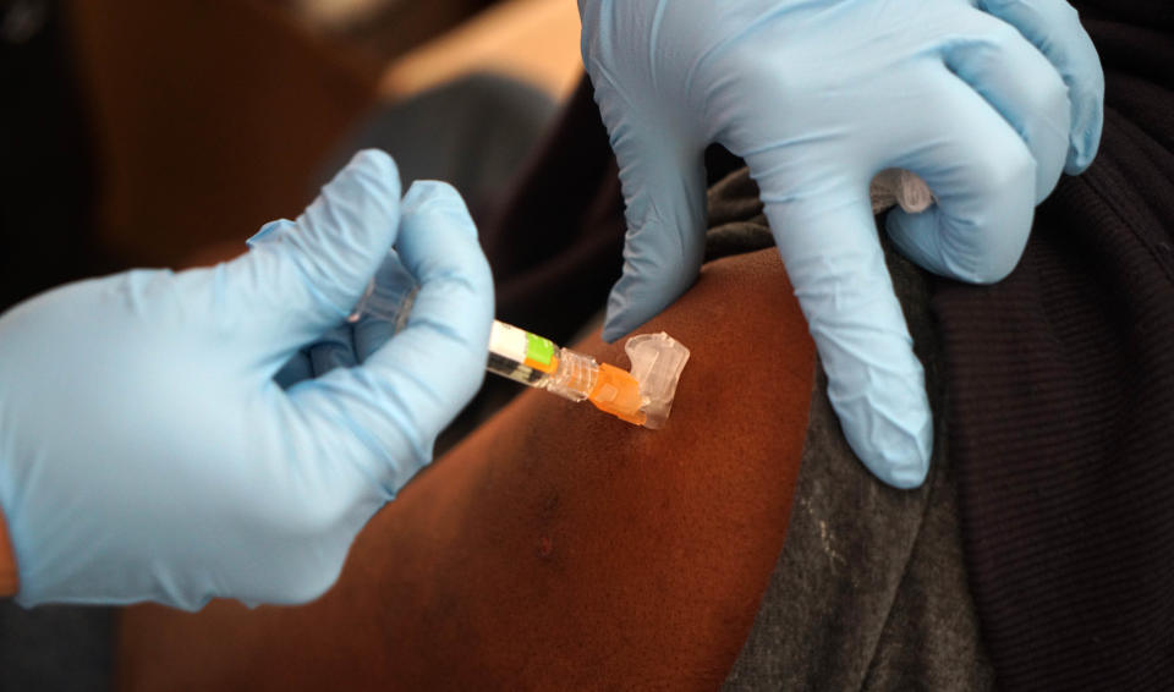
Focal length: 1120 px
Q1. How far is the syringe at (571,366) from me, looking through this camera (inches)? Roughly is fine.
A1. 10

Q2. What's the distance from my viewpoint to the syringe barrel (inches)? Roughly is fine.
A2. 10

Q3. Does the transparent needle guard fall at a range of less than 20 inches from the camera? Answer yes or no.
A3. yes

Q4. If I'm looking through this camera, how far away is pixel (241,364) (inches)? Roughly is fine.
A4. 9

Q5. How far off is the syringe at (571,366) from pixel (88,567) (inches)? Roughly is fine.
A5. 4

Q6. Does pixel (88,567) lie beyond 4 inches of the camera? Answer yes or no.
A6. yes

